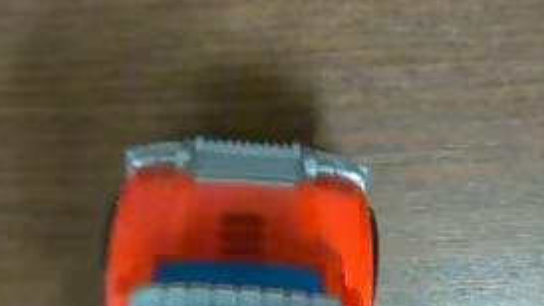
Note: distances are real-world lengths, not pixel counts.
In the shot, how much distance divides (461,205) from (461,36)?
43mm

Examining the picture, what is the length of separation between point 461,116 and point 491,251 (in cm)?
3.8

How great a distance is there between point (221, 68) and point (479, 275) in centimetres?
8.8

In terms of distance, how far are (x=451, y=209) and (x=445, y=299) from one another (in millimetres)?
25

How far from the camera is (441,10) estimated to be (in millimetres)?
165

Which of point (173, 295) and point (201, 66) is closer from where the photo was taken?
point (173, 295)

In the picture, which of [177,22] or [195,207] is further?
[177,22]

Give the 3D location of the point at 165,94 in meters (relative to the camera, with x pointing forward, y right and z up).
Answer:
(0.166, -0.027, 0.015)

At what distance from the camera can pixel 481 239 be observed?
17.3 cm

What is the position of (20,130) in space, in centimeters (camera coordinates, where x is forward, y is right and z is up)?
(16.7, -6.6, 0.6)

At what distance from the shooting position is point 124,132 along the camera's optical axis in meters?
0.167

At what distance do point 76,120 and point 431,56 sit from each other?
0.301 feet

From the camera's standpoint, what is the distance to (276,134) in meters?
0.168

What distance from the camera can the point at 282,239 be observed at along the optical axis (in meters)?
0.124

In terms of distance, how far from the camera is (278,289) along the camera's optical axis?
0.111 m

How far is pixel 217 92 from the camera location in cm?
16.6

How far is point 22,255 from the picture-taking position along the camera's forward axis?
171mm

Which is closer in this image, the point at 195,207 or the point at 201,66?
the point at 195,207

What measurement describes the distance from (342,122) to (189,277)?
69 mm

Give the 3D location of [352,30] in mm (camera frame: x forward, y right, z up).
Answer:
(165, 20, 30)

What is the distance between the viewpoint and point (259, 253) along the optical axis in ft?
0.401
